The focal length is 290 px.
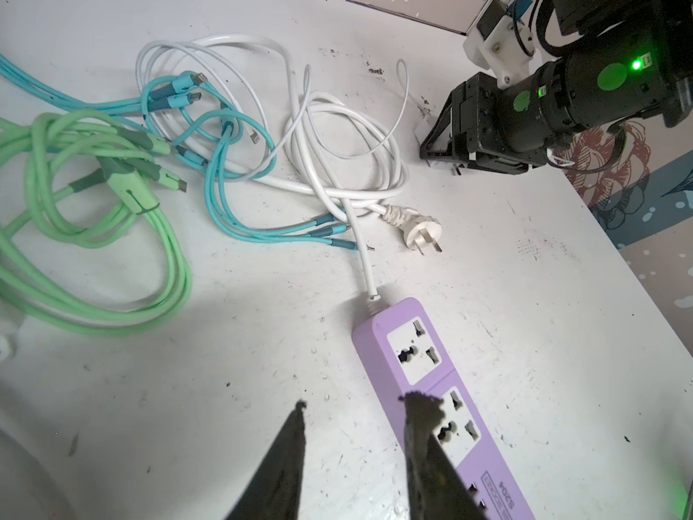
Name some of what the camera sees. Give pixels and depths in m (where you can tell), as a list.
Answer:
- glossy white three-pin plug (422, 228): 0.260 m
- coiled white cord (361, 261)
- table (546, 293): 0.342 m
- power strip (425, 368): 0.197 m

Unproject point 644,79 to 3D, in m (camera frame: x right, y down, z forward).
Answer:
(0.186, -0.105, 0.175)

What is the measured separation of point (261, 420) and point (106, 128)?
163 mm

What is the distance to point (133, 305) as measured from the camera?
170mm

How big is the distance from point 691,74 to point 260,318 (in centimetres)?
30.5

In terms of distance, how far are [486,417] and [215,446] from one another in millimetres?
201

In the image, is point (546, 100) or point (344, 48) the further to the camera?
point (344, 48)

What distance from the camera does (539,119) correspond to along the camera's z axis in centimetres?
23.1

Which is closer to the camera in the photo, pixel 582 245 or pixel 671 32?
pixel 671 32

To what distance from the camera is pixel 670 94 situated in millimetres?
174

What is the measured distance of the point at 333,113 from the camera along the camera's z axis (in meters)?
0.316

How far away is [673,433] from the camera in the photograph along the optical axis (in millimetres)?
333

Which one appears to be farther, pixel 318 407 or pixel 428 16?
pixel 428 16

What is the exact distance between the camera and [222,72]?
27.3 centimetres

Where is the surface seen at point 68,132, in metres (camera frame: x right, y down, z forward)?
(-0.118, -0.051, 0.126)

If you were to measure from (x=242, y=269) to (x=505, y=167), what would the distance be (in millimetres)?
264

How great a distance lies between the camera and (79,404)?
14.6cm

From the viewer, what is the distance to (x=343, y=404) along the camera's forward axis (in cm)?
19.6
